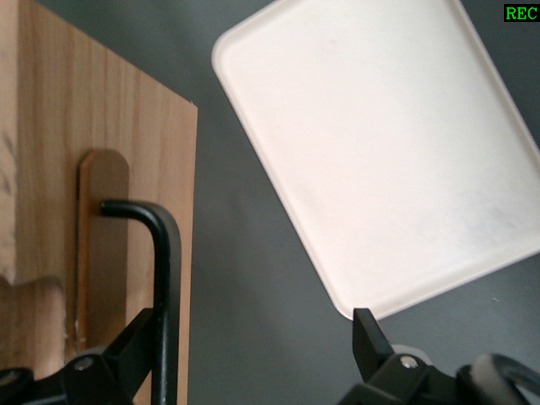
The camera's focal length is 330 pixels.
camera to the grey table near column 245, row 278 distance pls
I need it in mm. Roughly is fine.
415 mm
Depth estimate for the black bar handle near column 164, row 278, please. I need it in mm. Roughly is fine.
135 mm
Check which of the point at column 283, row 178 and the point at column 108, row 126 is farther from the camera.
the point at column 283, row 178
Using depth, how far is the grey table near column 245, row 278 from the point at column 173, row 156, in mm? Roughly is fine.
238 mm
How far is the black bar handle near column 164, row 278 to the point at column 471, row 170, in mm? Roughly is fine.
359 mm
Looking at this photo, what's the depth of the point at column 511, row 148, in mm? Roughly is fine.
355 mm
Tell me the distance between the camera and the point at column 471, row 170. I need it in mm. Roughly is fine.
364 mm
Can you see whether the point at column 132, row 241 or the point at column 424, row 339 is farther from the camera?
the point at column 424, row 339
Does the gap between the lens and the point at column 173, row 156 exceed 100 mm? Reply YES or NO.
YES
